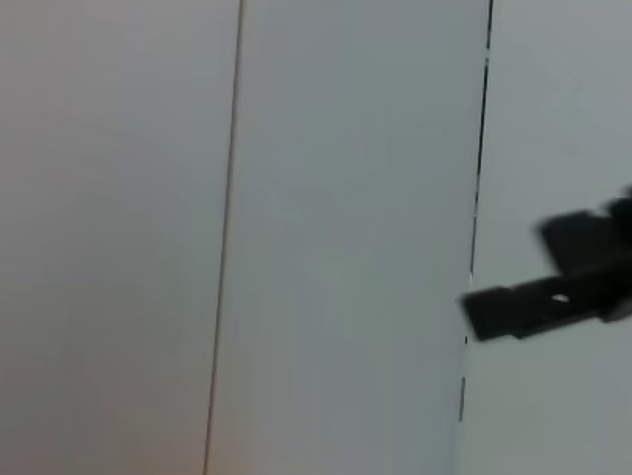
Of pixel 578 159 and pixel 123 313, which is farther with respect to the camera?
pixel 578 159

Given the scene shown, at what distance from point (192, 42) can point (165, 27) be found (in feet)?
0.081

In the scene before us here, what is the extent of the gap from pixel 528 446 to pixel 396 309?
21.7cm

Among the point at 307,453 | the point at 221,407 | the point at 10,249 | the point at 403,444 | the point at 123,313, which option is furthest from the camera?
the point at 403,444

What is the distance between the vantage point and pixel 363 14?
751mm

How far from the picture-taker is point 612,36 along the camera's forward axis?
0.906m

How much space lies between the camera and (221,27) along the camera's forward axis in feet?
1.975

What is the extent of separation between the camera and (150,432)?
556mm

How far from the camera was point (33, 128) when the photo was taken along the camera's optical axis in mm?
477

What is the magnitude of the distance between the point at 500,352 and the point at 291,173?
359 millimetres

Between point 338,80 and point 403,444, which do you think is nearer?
point 338,80

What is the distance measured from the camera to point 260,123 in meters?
0.641

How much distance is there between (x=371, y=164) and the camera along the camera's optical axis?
2.527 ft

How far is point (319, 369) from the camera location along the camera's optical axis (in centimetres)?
71.5

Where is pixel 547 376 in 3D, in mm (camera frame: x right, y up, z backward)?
(223, -134, -908)

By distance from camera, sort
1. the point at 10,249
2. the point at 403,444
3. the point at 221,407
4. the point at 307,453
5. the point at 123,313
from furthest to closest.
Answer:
the point at 403,444
the point at 307,453
the point at 221,407
the point at 123,313
the point at 10,249

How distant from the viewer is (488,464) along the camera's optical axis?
0.925 metres

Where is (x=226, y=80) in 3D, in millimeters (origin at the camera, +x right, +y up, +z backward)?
(-57, 100, -608)

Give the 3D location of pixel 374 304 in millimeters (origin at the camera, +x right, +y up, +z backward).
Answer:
(49, -56, -785)

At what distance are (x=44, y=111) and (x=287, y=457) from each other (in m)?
0.320

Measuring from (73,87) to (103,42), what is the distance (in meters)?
0.034

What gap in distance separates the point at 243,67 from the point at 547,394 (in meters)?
0.471

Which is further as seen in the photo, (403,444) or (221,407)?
(403,444)
